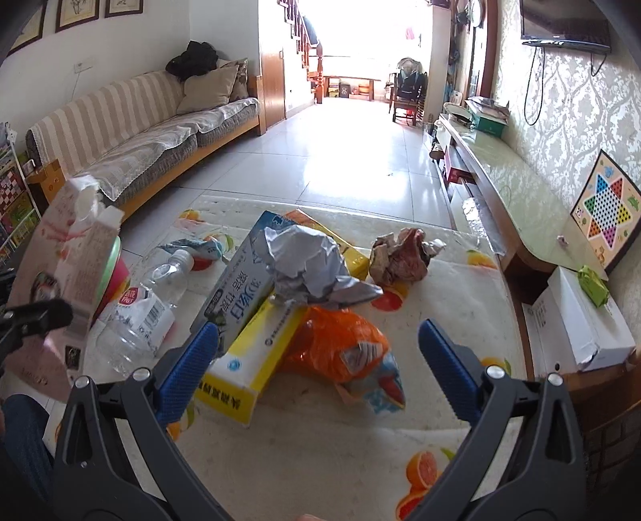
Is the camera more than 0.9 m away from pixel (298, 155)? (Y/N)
Y

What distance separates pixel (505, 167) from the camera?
As far as I can tell, pixel (505, 167) is 0.7 m from the camera.

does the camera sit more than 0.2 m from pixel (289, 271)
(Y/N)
N

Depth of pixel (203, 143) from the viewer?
From the lens, pixel (203, 143) is about 1.3 m away.

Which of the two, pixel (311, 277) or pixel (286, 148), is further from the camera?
As for pixel (311, 277) and pixel (286, 148), the farther away is pixel (286, 148).

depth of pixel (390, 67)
Pixel (390, 67) is at a depth of 3.3 m.

